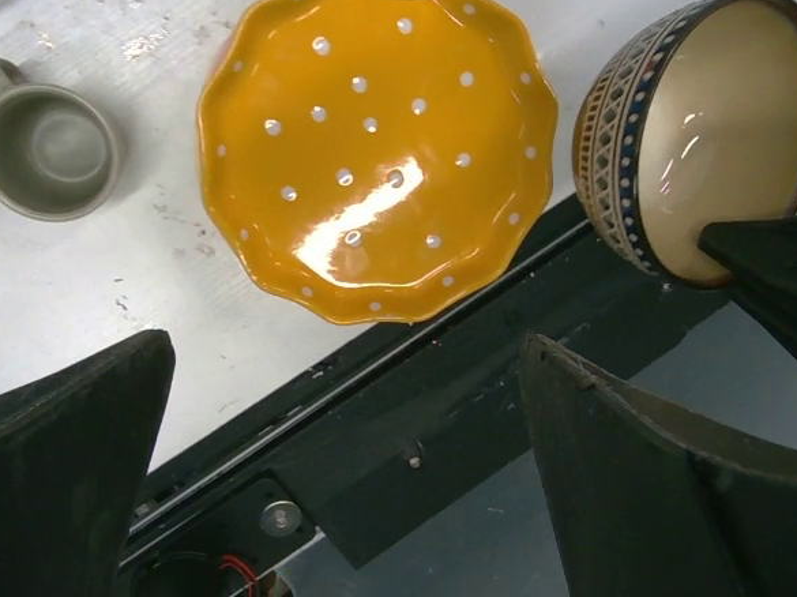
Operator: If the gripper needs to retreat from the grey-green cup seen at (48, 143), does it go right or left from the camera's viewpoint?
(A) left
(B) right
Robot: B
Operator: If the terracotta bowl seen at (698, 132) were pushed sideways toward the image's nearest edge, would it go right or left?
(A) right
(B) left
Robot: A
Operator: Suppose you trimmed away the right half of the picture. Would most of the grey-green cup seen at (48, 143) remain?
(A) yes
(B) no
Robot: A
